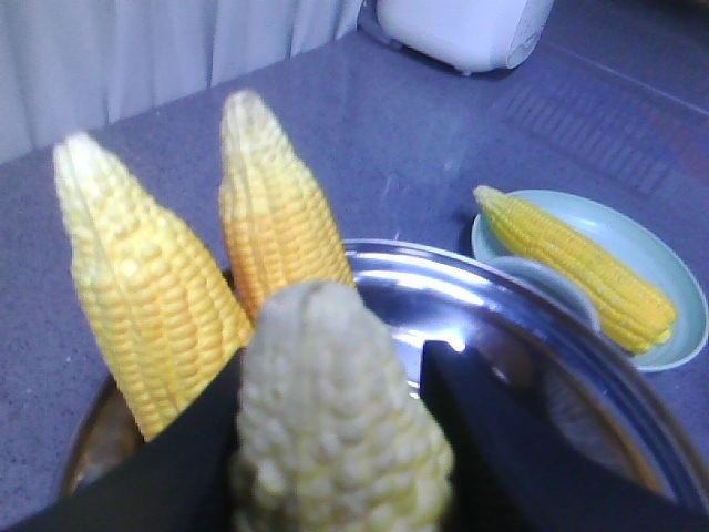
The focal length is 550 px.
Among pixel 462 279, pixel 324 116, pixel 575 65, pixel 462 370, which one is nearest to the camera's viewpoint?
pixel 462 370

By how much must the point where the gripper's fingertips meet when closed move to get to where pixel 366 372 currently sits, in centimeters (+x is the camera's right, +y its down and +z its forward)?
(0.3, -0.9, -3.5)

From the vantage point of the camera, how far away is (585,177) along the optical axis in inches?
24.61

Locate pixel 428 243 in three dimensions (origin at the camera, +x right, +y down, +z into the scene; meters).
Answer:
(0.075, 0.002, 0.494)

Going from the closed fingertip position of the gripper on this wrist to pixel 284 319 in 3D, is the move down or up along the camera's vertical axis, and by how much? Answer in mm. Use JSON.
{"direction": "up", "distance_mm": 17}

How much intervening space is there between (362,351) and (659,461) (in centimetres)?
19.9

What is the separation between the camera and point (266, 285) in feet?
0.665

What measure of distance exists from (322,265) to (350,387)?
122mm

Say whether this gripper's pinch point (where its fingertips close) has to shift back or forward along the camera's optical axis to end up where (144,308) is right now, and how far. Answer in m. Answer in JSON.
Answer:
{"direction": "forward", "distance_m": 0.040}

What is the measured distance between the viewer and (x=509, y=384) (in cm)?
27.8

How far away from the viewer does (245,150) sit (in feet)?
0.616

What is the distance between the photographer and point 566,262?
43.3 cm

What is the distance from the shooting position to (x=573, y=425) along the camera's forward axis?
0.835ft

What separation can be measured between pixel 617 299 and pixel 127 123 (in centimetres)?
46.5

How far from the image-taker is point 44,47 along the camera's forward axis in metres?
0.453

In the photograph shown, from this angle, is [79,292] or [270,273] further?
[270,273]

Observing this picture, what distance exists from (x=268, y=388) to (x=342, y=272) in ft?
0.447

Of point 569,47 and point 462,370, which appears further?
point 569,47

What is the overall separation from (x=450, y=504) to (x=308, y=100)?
591 millimetres

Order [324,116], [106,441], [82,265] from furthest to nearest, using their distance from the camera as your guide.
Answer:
[324,116] → [106,441] → [82,265]

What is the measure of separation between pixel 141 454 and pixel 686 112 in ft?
3.027

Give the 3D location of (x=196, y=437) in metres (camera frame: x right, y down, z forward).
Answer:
(-0.022, 0.029, 0.082)

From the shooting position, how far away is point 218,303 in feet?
0.580

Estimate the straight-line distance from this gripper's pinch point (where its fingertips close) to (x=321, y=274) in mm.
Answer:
86

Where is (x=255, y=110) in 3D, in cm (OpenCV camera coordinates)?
(-3.0, -4.4, 18.6)

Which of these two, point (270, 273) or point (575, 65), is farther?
point (575, 65)

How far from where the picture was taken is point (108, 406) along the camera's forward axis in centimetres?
18.9
